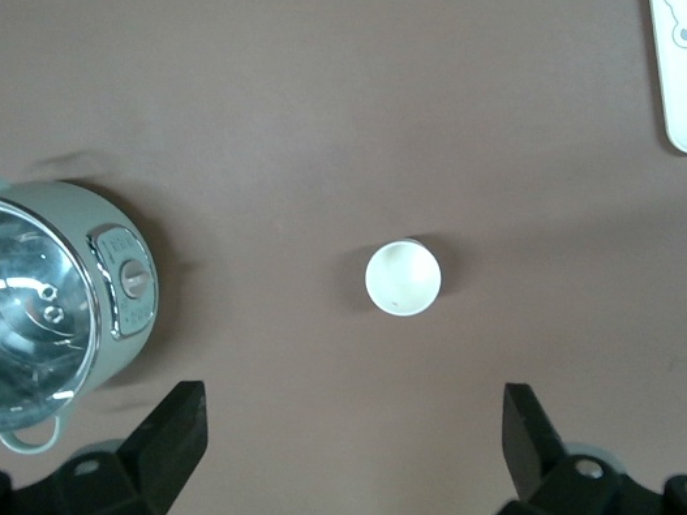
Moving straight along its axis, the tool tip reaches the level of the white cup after 365 millimeters.
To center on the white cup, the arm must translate right.
